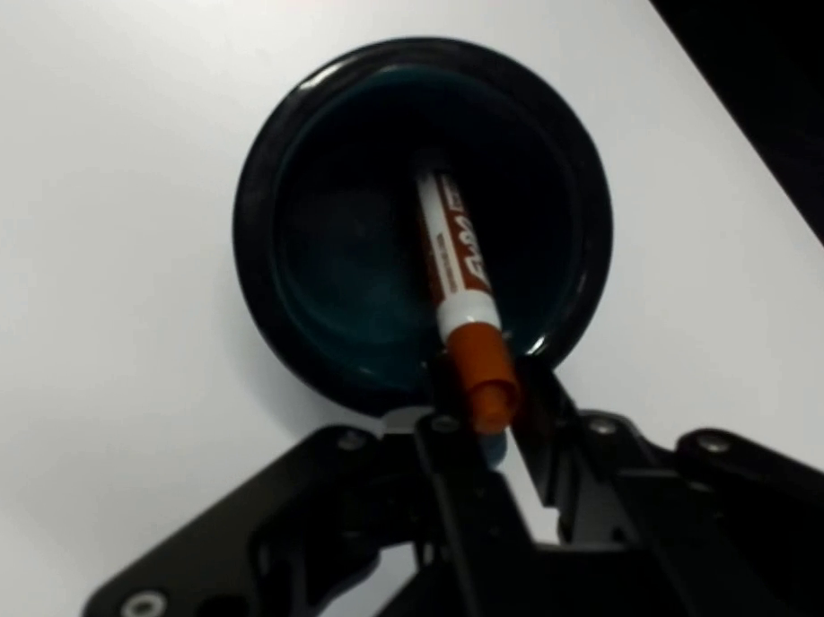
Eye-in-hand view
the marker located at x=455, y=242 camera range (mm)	179
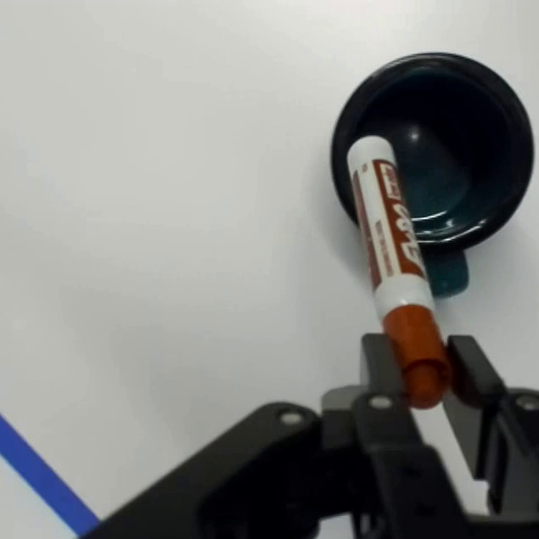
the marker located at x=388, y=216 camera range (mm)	213
